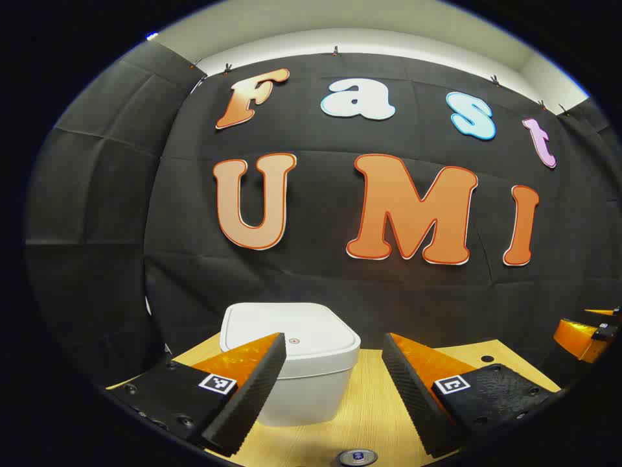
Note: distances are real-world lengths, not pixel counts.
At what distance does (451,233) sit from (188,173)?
92.6cm

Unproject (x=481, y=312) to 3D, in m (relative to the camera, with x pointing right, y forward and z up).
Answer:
(0.603, 0.506, -0.325)

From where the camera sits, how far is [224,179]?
653 mm

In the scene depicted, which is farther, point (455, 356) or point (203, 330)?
point (203, 330)

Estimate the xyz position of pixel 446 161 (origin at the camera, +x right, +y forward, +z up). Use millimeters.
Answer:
(390, 479, 247)

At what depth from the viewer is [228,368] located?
83mm

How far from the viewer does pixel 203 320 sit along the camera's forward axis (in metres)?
0.76

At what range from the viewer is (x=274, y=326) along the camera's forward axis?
33.1 centimetres

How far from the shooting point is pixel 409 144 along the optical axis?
504 mm

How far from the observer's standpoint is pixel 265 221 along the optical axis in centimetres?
62.2

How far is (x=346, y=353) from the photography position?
9.97 inches

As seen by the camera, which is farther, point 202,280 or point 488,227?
point 202,280

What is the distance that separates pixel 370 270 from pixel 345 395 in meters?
0.42

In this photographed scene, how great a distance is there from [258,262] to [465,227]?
0.66 m

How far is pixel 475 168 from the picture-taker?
17.94 inches

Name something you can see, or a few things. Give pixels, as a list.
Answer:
- small round metal fitting (358, 456)
- white desktop garbage bin (299, 370)

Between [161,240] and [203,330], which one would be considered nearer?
[161,240]

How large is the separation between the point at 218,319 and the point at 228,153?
759mm
